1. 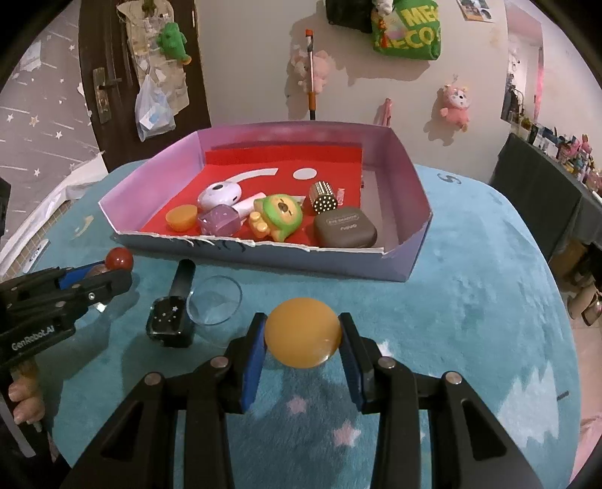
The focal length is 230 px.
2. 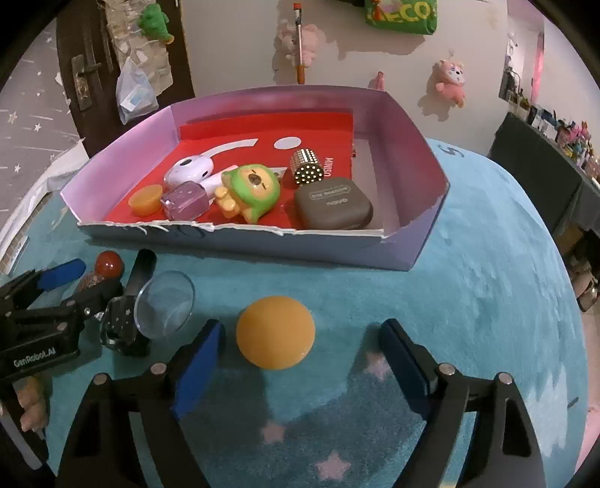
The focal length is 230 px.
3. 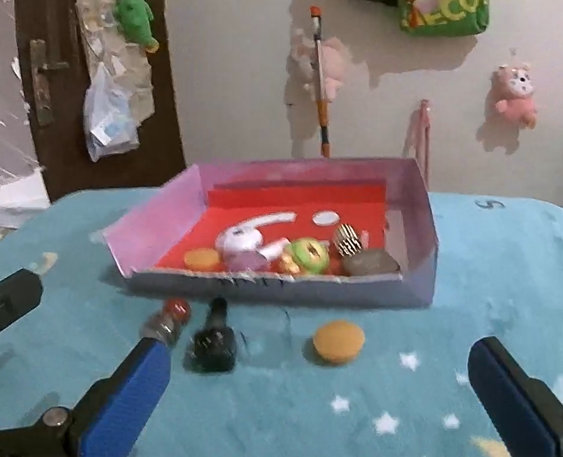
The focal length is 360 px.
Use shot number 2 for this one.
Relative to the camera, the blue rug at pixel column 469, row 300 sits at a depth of 12.0 cm.
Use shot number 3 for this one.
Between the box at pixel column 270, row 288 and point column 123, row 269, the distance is 17.0 cm.
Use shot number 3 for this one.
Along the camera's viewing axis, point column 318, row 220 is 45.4 cm out.
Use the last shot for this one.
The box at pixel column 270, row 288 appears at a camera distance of 30.2 cm.
